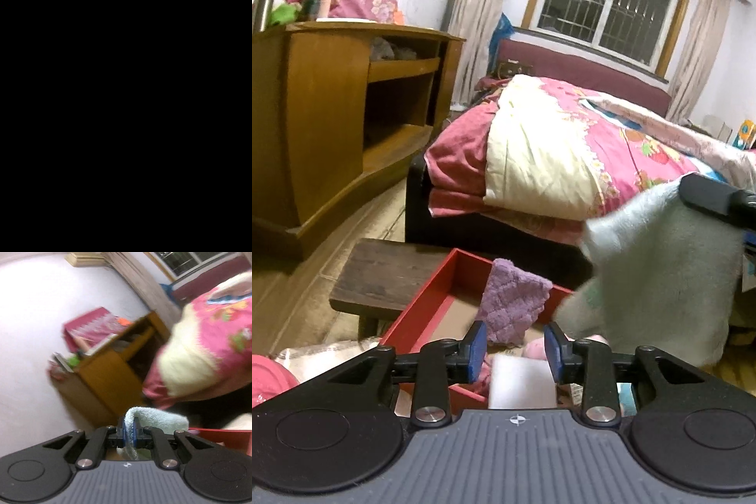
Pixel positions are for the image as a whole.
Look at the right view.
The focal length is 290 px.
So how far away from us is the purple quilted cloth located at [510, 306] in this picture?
around 0.340m
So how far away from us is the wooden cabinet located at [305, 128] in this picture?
around 0.516m
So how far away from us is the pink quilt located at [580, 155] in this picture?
around 0.434m
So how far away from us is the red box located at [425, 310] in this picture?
around 0.345m
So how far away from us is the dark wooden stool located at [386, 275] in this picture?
around 0.427m
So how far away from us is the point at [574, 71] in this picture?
around 2.192m
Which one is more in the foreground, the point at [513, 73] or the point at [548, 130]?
the point at [548, 130]
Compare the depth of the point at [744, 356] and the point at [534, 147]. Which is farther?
the point at [744, 356]
